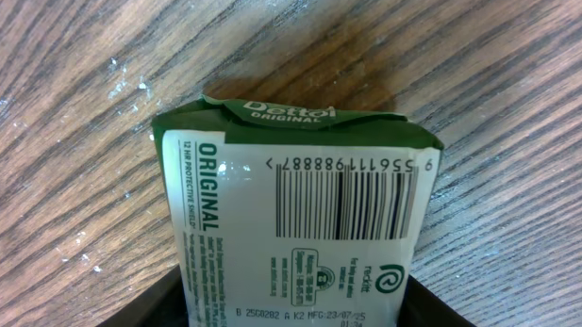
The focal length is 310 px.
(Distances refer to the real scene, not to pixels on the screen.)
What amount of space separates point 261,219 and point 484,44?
6.5cm

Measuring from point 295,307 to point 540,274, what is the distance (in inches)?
3.10

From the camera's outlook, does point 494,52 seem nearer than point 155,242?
Yes

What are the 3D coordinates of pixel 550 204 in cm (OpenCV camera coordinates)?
(7.1, 1.1, 8.5)

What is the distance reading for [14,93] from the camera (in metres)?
0.086

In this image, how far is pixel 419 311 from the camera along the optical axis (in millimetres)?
62

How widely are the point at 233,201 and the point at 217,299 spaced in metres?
0.025

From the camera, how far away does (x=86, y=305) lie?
4.56 inches

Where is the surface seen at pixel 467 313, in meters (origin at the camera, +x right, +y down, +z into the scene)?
(0.058, 0.050, 0.101)

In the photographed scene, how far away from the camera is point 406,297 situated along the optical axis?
68 millimetres

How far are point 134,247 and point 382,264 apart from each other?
83 millimetres

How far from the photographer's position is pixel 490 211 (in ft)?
0.287

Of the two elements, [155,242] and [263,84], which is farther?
[155,242]

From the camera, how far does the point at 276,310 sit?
6.9 cm

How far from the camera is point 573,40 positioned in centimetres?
7.0

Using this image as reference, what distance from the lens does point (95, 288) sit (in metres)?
0.112

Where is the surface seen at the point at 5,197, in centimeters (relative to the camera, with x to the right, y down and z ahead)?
(-9.6, 1.1, 10.0)

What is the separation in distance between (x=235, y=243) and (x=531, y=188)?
0.080m

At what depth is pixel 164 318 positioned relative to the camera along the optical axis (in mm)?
67

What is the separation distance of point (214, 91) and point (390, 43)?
4.6cm

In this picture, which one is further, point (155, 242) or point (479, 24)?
point (155, 242)
